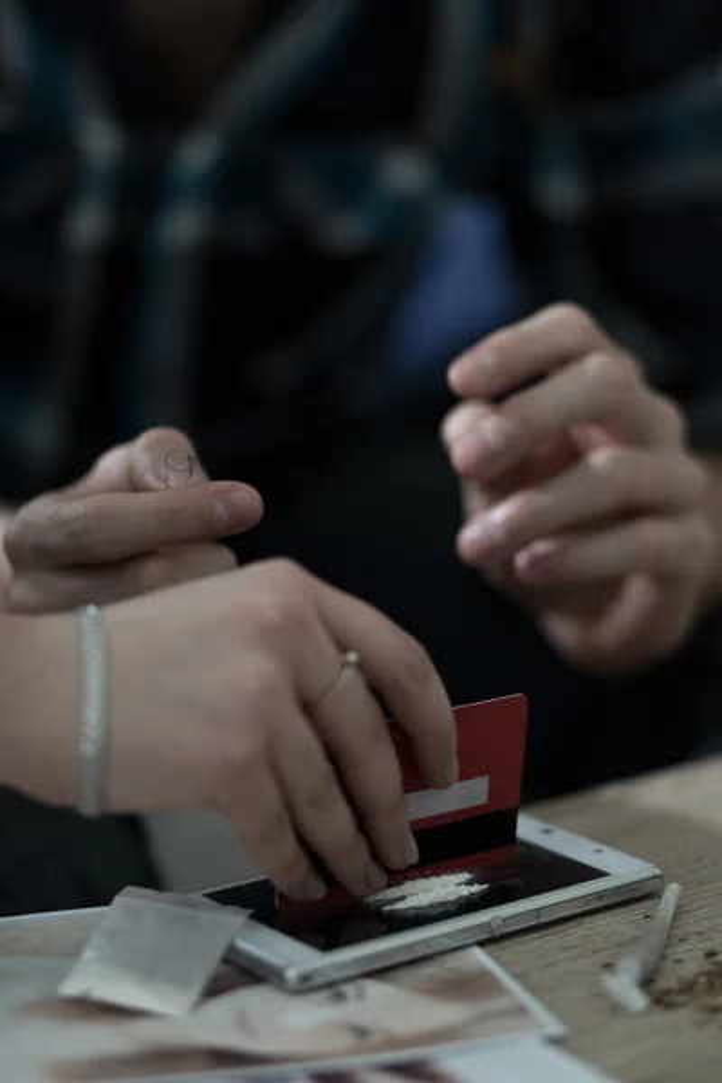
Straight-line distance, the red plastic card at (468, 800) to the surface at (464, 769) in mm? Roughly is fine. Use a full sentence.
As the crow flies, the red plastic card at (468, 800) to the surface at (464, 769) is 13 millimeters.
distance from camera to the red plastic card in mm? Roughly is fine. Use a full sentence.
The scene depth at the red plastic card is 721 millimeters.
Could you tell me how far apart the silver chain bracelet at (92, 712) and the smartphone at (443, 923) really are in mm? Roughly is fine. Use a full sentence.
The actual distance between the silver chain bracelet at (92, 712) and the smartphone at (443, 923) is close to 123 millimeters.
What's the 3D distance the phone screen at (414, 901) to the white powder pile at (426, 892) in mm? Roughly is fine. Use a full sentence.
Between the phone screen at (414, 901) and the white powder pile at (426, 892), the distance is 7 millimeters.
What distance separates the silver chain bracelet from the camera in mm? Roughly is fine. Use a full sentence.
The distance from the camera to the silver chain bracelet is 651 millimeters.
